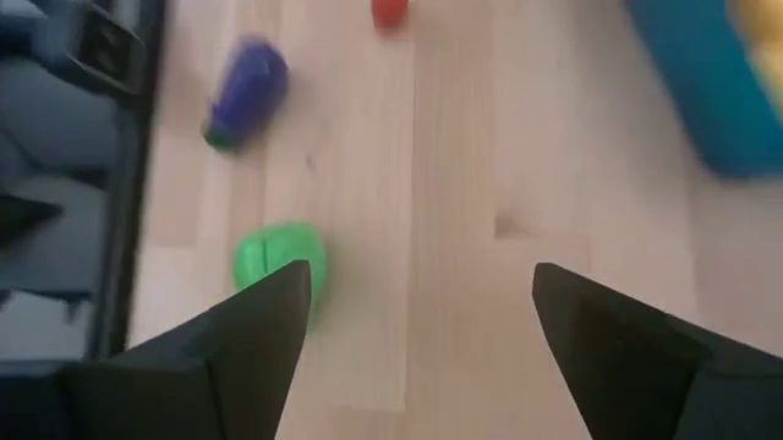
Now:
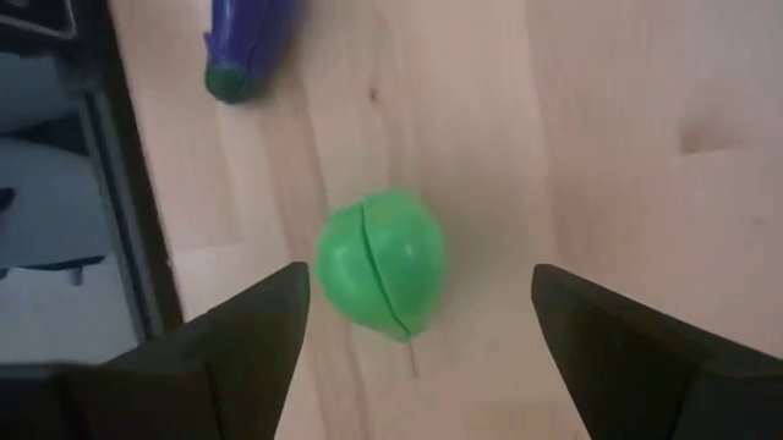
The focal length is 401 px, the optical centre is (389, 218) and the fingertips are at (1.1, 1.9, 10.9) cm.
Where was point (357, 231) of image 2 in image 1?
[262, 239]
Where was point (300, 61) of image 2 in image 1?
[269, 130]
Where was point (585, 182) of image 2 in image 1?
[433, 244]
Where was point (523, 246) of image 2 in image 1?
[384, 285]
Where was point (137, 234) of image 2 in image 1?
[122, 230]
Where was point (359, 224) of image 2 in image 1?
[265, 235]
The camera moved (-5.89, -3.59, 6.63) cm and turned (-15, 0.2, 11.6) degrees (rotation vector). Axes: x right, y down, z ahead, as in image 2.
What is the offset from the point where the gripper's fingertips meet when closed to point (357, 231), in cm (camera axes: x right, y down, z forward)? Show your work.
Same point in image 1: (262, 239)
Lens distortion: small
With the camera's turn undone = (262, 239) rotated by (15, -0.2, -11.6) degrees = (255, 159)
Shift in x = 255 - 357 = -102 px
Pixels from centre = 255 - 389 = -134 px
Depth = (focal length × move right - pixels from centre × move ahead) / shift = (401 × (-5.89) - (-134) × 6.63) / (-102) = (-2361.89 - (-888.42)) / (-102) = -1473.47 / (-102) = 14.4 cm
Right of the camera = (x - centre x) × depth / focal length = (357 - 389) × 14.4 / 401 = -1.1 cm
Down from the camera = (y - centre y) × depth / focal length = (231 - 218) × 14.4 / 401 = 0.5 cm
Offset = (right, down, depth) - fingertips = (-1.1, 0.5, 14.4) - (1.1, 1.9, 10.9) = (-2.2, -1.4, 3.5) cm
Would the fingertips close on that exact spot? no
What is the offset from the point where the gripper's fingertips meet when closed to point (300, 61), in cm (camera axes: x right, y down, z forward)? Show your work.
Same point in image 1: (269, 130)
Lens distortion: small
With the camera's turn undone = (269, 130) rotated by (15, -0.2, -11.6) degrees = (229, 41)
Shift in x = 229 - 300 = -71 px
Pixels from centre = 229 - 389 = -160 px
Depth = (focal length × move right - pixels from centre × move ahead) / shift = (401 × (-5.89) - (-160) × 6.63) / (-71) = (-2361.89 - (-1060.8)) / (-71) = -1301.09 / (-71) = 18.3 cm
Right of the camera = (x - centre x) × depth / focal length = (300 - 389) × 18.3 / 401 = -4.1 cm
Down from the camera = (y - centre y) × depth / focal length = (61 - 218) × 18.3 / 401 = -7.2 cm
Offset = (right, down, depth) - fingertips = (-4.1, -7.2, 18.3) - (1.1, 1.9, 10.9) = (-5.2, -9.1, 7.4) cm
Would the fingertips close on that exact spot? no
